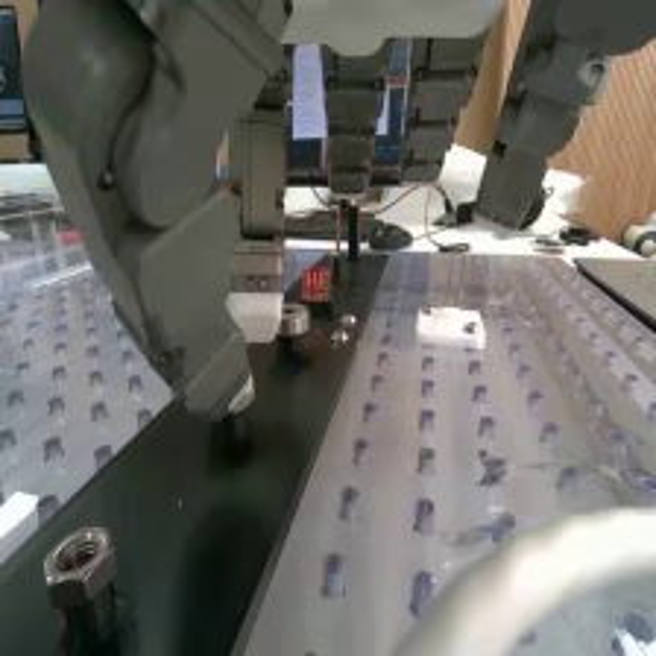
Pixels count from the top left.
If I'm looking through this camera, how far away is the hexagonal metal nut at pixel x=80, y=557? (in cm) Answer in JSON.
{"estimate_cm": 9.1}
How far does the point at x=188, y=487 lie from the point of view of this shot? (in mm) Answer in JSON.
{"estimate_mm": 128}
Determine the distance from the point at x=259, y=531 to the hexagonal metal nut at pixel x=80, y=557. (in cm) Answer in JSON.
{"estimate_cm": 4.3}
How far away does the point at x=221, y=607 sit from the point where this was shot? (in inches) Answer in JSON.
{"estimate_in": 3.7}
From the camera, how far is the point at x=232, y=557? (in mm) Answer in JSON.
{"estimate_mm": 107}
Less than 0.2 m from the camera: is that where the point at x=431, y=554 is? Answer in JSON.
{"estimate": true}
